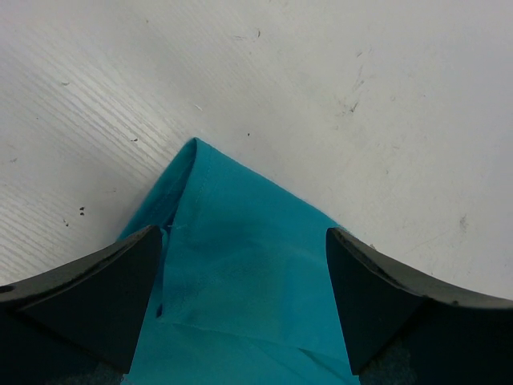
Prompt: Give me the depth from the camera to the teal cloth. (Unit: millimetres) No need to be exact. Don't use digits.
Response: Two hundred twenty-three millimetres

